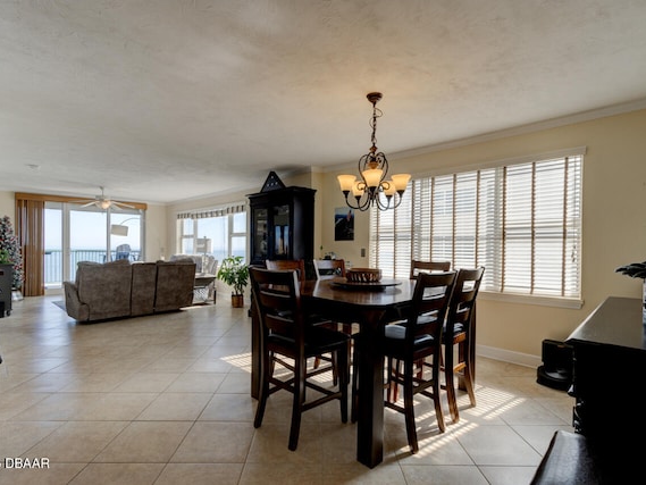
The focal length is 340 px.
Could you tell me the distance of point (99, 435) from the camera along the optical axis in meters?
2.03

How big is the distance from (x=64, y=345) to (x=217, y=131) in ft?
9.59

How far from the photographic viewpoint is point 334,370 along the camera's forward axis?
278 centimetres

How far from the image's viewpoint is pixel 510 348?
11.2ft

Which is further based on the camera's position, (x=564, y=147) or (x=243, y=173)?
(x=243, y=173)

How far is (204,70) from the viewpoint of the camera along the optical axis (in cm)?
228

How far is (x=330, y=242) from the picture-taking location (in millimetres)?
5063

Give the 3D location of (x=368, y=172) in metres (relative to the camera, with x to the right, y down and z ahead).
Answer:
(0.33, -0.51, 2.46)

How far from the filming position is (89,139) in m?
3.82

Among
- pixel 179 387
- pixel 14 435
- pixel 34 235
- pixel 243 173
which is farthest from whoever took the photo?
pixel 34 235

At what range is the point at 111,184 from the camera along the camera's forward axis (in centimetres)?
663

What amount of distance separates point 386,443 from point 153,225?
876cm

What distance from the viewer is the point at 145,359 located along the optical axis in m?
3.37

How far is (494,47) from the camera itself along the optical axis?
198cm

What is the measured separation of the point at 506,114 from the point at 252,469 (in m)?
3.31

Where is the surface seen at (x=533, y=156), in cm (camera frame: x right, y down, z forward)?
(203, -83, 327)

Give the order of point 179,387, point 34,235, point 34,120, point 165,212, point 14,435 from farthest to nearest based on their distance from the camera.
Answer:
point 165,212
point 34,235
point 34,120
point 179,387
point 14,435

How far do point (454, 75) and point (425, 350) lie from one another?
6.03 ft

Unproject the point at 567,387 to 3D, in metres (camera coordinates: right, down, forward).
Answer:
(1.94, 1.15, 2.70)

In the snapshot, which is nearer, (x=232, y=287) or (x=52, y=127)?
(x=52, y=127)

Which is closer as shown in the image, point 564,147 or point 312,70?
point 312,70

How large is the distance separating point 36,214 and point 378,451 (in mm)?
8711

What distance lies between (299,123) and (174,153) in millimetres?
2061
